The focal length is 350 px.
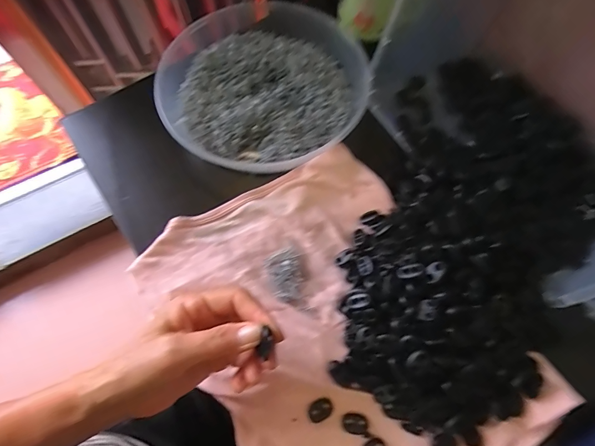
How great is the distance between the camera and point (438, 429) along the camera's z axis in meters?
0.284

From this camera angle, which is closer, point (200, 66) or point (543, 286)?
point (543, 286)

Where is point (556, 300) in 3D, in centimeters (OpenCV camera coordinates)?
(22.7, 6.8, 31.0)

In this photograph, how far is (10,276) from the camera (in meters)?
1.080

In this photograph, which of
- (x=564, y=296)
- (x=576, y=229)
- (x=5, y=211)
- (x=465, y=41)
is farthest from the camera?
(x=5, y=211)

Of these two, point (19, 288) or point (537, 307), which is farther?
point (19, 288)

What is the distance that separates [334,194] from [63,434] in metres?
0.299

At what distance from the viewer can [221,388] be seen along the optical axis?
300 mm

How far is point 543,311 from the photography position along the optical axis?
307mm

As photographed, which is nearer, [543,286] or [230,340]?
[230,340]

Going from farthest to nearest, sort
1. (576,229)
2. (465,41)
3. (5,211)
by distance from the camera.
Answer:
(5,211), (465,41), (576,229)

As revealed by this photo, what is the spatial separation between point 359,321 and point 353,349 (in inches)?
0.94

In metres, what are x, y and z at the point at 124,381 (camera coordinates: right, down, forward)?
(-0.116, 0.106, 0.237)

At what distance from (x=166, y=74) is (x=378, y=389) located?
409 mm

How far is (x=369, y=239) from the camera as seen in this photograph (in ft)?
1.118

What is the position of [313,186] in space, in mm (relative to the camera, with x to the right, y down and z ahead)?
(16, -37, 366)

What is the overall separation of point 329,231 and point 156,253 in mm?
168

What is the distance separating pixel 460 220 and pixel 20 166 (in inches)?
59.32

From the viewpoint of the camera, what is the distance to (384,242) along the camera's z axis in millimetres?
330

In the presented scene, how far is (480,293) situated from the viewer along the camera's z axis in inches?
11.35

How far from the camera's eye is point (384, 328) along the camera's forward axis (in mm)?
298

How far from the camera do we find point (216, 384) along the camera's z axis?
0.302 metres

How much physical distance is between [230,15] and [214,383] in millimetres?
436
